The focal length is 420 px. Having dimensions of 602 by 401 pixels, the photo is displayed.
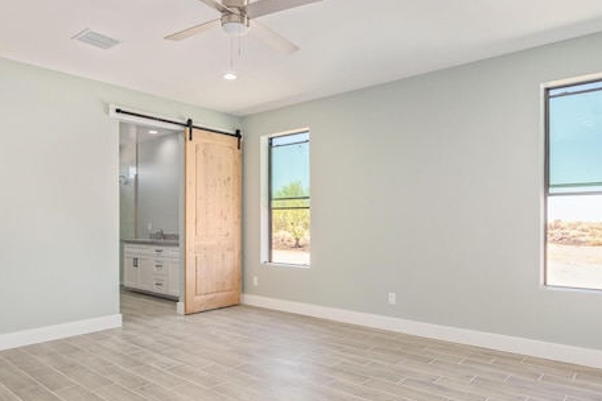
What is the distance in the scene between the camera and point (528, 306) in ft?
12.2

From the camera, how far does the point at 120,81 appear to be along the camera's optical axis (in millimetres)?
4950

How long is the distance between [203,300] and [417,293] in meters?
2.90

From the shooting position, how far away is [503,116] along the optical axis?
395 centimetres

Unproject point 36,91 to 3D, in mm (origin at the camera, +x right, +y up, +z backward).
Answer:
(-2694, 1105, -4478)

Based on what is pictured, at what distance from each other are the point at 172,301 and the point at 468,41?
5.42 metres

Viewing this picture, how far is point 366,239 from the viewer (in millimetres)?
4961

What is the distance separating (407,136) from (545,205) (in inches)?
62.3

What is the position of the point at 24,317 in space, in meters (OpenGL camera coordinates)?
(-2.75, -1.17, -4.30)

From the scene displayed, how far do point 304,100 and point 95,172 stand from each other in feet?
8.77

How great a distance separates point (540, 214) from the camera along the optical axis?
370 cm

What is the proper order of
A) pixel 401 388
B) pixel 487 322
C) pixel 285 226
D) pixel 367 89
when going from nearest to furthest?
pixel 401 388, pixel 487 322, pixel 367 89, pixel 285 226

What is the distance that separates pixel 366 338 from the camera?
14.3 feet

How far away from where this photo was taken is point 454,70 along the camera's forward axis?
4.30m

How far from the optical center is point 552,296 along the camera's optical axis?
3.59 metres

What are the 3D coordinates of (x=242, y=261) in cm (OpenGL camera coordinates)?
(-87, -93, -631)

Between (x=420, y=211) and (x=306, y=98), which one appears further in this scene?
(x=306, y=98)

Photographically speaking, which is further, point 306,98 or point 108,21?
point 306,98

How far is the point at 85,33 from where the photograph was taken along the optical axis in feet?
12.0

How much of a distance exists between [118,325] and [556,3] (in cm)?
530

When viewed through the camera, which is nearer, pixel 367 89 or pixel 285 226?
pixel 367 89

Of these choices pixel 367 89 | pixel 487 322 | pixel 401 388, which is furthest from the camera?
pixel 367 89

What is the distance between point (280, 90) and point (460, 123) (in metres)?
2.16
